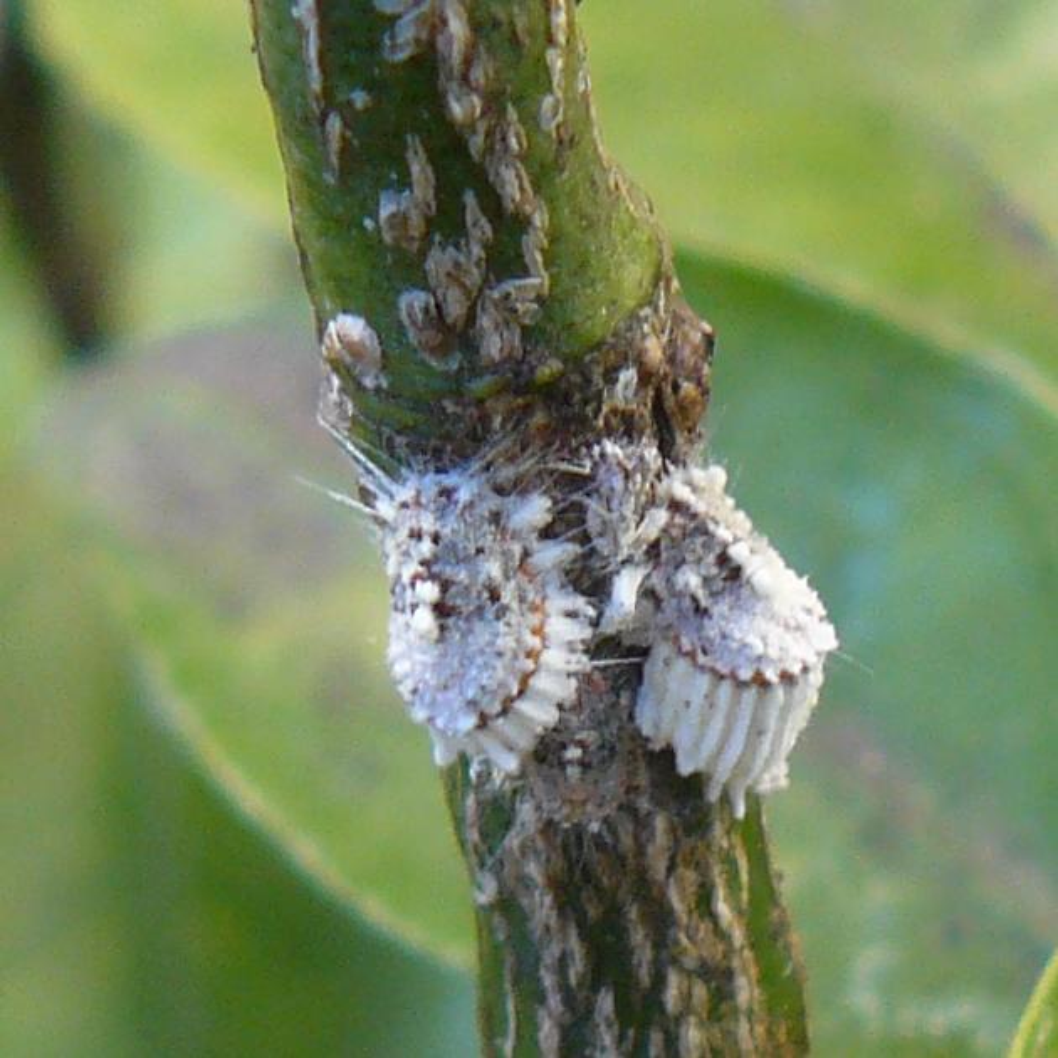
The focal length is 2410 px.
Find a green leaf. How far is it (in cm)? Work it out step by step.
Position in the image: (264, 615)
Opposite edges: (148, 358), (435, 953)
Apparent size = sqrt((435 - 148)**2 + (953 - 358)**2) = 661 px
Real size ~ 1.1 cm
Distance from the camera = focal length * real size / apparent size = 2410 * 1.1 / 661 = 4.0 cm
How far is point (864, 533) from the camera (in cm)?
3.7
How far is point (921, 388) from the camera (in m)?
0.035
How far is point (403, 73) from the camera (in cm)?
2.0
